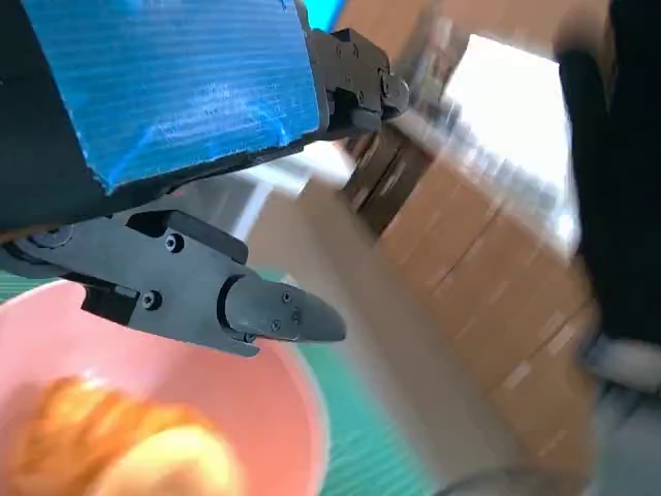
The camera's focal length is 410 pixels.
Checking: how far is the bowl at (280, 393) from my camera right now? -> 0.3 m
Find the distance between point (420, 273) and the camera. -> 2.4 m
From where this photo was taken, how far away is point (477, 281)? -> 2.2 m
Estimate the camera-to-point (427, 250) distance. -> 2.4 m
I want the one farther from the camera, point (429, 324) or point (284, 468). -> Point (429, 324)
